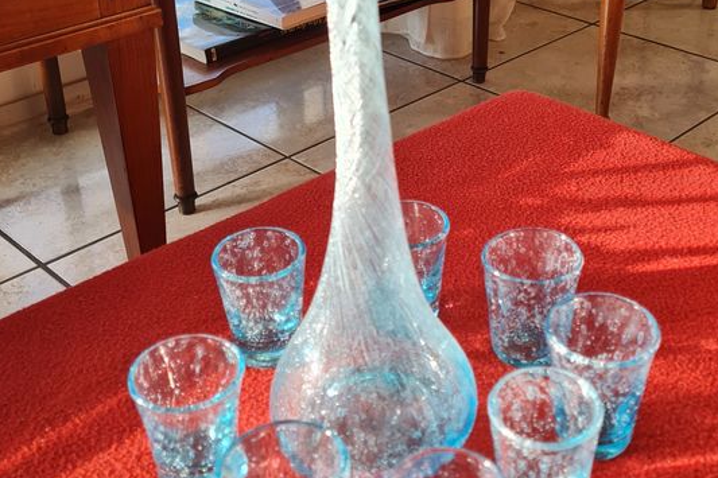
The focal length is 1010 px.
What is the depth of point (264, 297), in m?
0.510
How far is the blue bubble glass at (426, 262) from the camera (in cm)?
56.6
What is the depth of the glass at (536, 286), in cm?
53.6
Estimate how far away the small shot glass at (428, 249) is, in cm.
56.6
